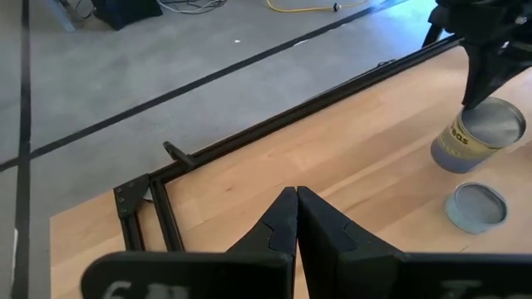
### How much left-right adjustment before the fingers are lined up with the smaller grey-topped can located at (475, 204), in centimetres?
28.1 centimetres to the right.

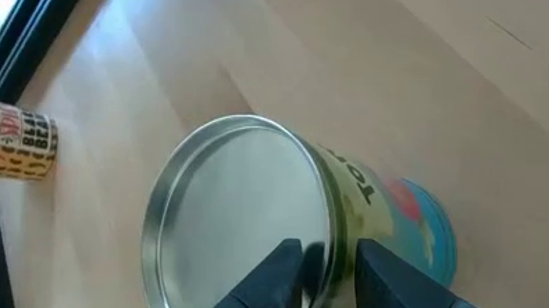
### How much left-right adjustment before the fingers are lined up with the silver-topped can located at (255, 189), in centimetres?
1.8 centimetres to the left.

